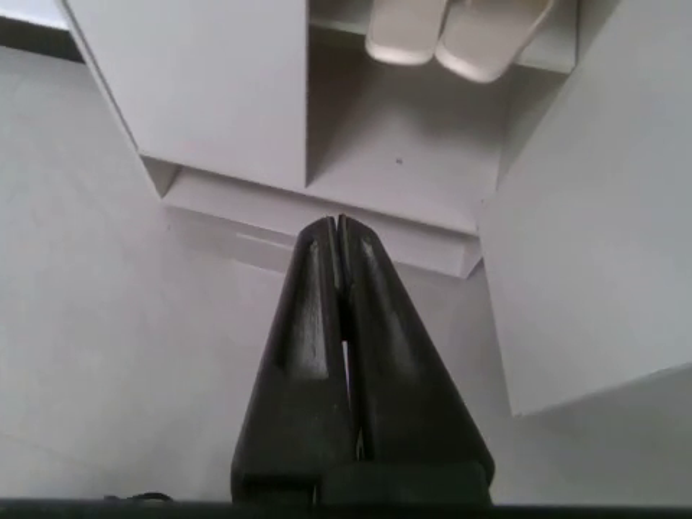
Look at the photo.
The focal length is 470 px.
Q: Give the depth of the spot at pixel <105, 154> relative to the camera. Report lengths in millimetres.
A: 873
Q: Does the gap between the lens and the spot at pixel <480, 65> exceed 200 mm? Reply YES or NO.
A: YES
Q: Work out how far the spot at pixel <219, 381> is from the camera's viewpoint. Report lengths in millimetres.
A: 696
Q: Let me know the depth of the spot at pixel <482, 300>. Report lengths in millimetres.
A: 771
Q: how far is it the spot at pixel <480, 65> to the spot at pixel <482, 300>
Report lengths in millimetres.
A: 390
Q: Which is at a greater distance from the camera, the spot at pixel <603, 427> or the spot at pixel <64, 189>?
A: spot at pixel <64, 189>
